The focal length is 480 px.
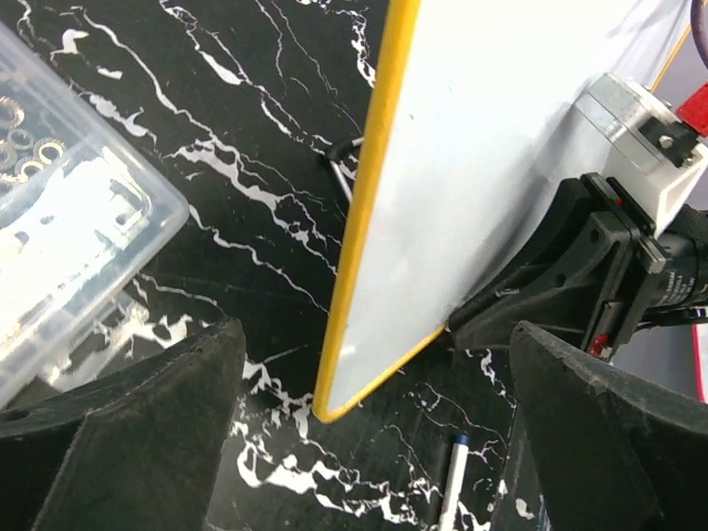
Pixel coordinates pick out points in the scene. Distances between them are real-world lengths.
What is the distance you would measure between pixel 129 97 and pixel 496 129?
0.611 feet

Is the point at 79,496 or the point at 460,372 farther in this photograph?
the point at 460,372

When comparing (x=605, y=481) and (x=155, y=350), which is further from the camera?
(x=155, y=350)

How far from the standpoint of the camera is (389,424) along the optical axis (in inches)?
12.34

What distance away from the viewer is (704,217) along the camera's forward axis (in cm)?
27.0

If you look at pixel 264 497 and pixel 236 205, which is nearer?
pixel 264 497

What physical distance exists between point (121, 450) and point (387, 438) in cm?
24.6

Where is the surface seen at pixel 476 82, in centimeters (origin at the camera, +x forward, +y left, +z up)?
(15.5, -4.0, 6.0)

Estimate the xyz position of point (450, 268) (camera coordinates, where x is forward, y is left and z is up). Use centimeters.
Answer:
(25.4, -5.2, -0.1)

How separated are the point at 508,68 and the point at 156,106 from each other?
0.610 ft

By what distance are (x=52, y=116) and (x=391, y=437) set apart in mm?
252

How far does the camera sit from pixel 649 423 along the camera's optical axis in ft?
0.23

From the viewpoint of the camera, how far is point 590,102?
9.30 inches

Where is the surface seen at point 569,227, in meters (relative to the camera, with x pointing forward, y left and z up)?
(0.273, -0.126, 0.022)

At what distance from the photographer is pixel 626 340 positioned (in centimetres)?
28.0

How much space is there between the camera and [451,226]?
8.54 inches

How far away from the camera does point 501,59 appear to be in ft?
0.52

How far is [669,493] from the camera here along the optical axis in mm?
66

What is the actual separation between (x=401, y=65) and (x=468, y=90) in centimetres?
4.1

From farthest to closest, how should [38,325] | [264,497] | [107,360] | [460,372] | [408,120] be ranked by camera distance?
[460,372] > [264,497] > [107,360] > [38,325] > [408,120]

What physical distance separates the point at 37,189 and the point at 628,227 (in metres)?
0.26

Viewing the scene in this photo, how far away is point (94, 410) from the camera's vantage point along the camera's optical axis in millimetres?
82

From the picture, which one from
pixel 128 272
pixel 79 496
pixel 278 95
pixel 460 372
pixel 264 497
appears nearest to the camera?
pixel 79 496
